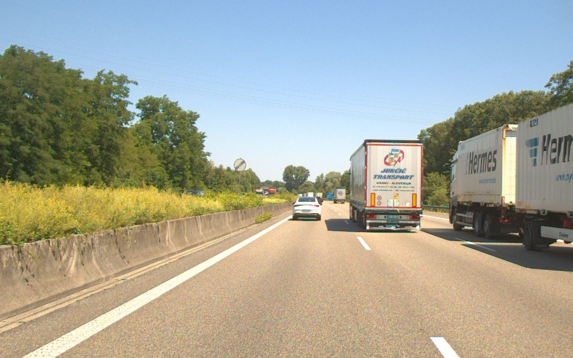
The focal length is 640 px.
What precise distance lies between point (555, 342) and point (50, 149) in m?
60.0

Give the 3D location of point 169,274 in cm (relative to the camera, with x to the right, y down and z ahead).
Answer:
(-225, 176, 1264)

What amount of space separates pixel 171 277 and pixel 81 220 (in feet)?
6.22

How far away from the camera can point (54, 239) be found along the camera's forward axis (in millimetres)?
9931

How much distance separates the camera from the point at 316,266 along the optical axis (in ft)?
46.8

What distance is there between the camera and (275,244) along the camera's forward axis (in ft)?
68.1

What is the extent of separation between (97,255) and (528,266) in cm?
924

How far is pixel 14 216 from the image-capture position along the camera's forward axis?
9468mm

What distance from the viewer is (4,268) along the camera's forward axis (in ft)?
27.6

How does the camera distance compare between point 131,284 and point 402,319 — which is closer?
point 402,319

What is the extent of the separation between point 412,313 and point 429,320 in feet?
0.92

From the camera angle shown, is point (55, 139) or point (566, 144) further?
point (55, 139)

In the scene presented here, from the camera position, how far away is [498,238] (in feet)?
75.2

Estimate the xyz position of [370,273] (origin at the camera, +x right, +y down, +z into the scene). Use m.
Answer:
(1.69, 1.81, 12.92)

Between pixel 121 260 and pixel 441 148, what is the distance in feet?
56.5

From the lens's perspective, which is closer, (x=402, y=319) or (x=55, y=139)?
(x=402, y=319)

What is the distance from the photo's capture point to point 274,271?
13204mm

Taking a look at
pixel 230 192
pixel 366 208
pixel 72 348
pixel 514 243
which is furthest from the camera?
pixel 230 192

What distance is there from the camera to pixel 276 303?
925 cm

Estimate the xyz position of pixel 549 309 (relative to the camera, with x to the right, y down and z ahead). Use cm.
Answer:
(363, 171, 865)

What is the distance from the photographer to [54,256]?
9895mm

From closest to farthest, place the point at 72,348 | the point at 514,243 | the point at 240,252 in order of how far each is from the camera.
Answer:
the point at 72,348 < the point at 240,252 < the point at 514,243

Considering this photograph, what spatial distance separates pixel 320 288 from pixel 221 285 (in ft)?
5.61
